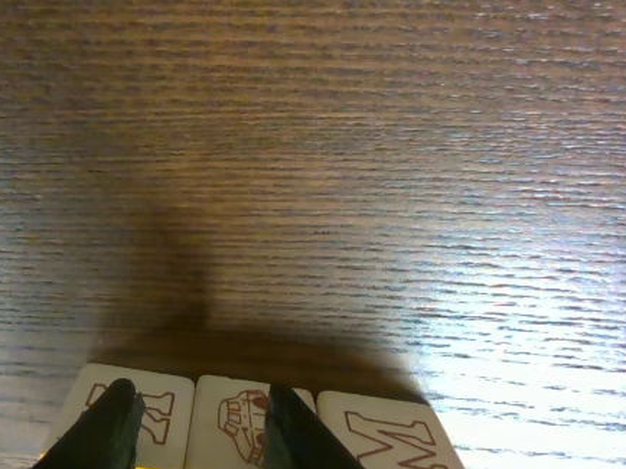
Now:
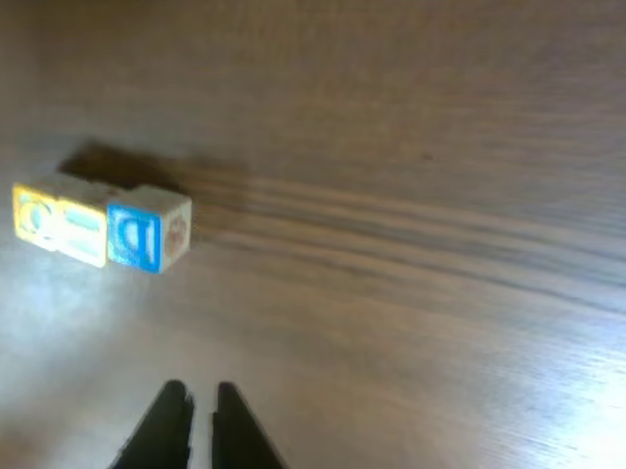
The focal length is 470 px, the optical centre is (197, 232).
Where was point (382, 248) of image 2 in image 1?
out of view
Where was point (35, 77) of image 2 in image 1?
[49, 177]
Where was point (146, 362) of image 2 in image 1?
out of view
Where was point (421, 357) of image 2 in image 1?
out of view
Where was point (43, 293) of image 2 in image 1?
out of view
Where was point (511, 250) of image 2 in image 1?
out of view
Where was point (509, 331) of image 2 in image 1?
out of view
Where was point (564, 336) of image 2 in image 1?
out of view
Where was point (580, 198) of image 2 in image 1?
out of view
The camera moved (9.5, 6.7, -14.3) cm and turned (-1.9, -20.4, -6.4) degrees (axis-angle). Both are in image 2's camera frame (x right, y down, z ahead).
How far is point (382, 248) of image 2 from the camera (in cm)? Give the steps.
Match in image 1: out of view, so can't triangulate
Depth ≈ 20.2 cm
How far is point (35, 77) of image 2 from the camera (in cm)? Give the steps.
Match in image 1: (49, 177)
Lens distortion: small
Without the rotation = (49, 177) rotated by (1.9, 20.4, 6.4) degrees = (228, 157)
Parallax in x = 228 − 35 = 193 px
Pixels from centre = 228 − 197 = 31 px
Depth = (focal length × move right − pixels from centre × move ahead) ÷ parallax = (470 × 9.5 − 31 × (-14.3)) ÷ 193 = (4465 − (-443.3)) ÷ 193 = 4908.3 ÷ 193 = 25.4 cm
